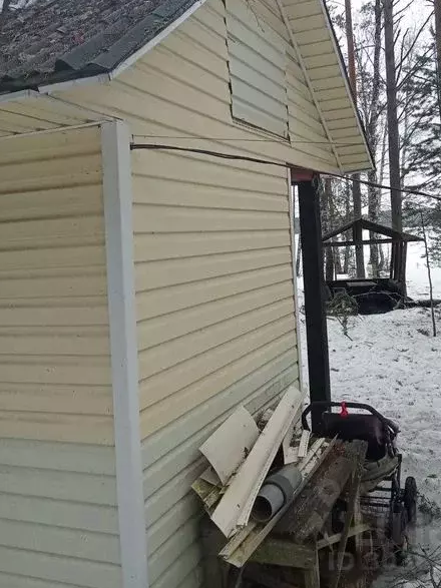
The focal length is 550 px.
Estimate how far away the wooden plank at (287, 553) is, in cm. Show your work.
Edges: (253, 553), (317, 561)
True size ≈ 34.8 cm
Size in pixels = √((317 − 253)² + (561 − 553)²) = 64 px
Depth = focal length × true size / size in pixels = 550 × 34.8 / 64 = 299.1 cm
